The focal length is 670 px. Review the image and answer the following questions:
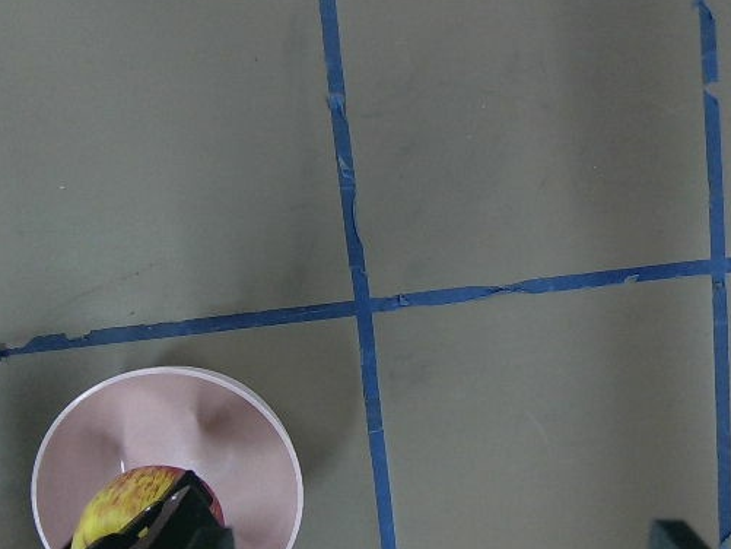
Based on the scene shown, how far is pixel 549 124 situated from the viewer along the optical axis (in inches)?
16.66

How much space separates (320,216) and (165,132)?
0.107 m

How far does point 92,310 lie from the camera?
43.3cm

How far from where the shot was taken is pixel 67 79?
416mm

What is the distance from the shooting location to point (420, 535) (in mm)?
454

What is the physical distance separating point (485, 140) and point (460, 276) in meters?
0.087

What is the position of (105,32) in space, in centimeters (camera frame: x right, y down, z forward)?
(-15.5, -14.4, 41.3)

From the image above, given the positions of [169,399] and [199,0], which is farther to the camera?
[169,399]

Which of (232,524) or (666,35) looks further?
(232,524)

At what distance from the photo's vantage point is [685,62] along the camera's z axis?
420 millimetres

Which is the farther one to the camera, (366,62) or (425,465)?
(425,465)

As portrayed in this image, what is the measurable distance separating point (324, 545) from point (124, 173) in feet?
0.904

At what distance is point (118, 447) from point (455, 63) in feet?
1.065

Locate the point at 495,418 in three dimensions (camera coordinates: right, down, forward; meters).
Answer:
(0.087, 0.096, 0.445)

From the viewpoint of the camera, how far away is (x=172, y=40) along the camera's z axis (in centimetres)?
41.4

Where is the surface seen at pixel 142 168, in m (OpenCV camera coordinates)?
(-0.137, -0.065, 0.423)

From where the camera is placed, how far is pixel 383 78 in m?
0.418

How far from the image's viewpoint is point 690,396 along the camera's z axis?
0.446m

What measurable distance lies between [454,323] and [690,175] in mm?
180

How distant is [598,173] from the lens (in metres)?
0.427

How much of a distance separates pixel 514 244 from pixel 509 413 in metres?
0.113
